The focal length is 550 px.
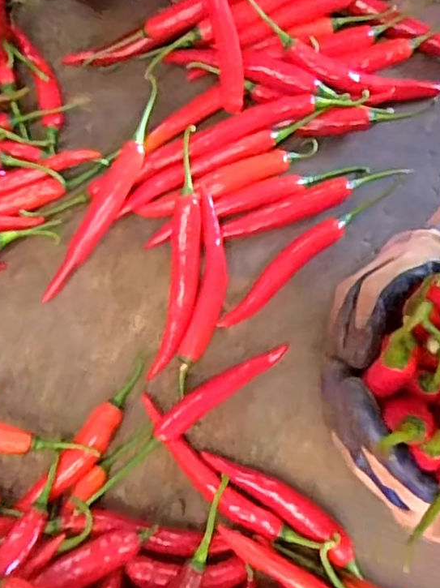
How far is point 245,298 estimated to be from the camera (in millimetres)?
399

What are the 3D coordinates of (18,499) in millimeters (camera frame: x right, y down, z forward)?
(-136, 139, 378)

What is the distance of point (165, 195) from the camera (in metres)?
0.407

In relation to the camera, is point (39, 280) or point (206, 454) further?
point (39, 280)

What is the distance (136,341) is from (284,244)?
129mm

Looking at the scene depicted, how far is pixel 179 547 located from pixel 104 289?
18.3cm

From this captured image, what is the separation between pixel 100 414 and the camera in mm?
374

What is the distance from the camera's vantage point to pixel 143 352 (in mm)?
397

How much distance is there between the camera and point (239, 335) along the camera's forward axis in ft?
1.299

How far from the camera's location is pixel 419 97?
0.434 meters

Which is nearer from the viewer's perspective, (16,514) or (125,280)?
(16,514)

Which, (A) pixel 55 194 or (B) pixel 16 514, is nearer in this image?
(B) pixel 16 514

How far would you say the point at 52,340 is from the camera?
1.310 feet

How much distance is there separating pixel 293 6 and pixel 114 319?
0.270 metres

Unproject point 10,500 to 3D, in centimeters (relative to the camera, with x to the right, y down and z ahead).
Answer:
(-14.1, 13.9, 37.7)

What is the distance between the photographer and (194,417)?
14.71 inches

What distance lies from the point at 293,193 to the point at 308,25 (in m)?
0.135

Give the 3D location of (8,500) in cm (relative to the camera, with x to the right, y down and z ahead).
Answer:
(-14.2, 13.9, 37.6)

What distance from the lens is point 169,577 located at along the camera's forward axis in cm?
34.6

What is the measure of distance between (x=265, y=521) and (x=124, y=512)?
0.313ft

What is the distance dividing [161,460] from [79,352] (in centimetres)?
9.5
